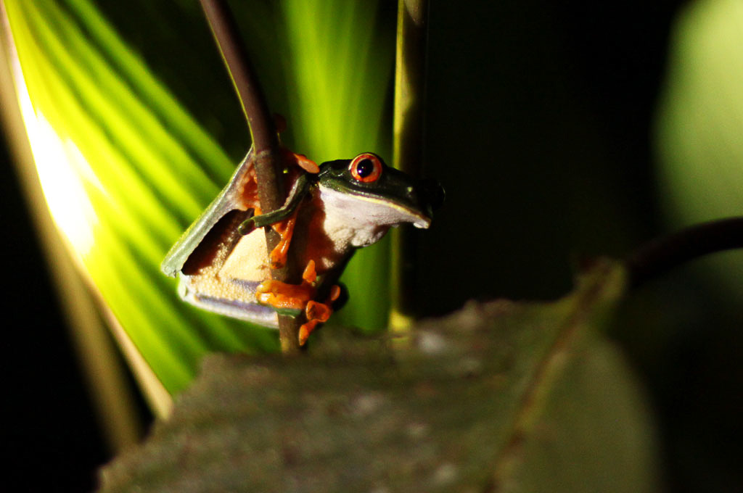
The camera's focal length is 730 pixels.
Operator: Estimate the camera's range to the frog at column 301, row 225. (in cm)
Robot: 14.4 cm
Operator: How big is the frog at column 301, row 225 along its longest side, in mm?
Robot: 54 mm
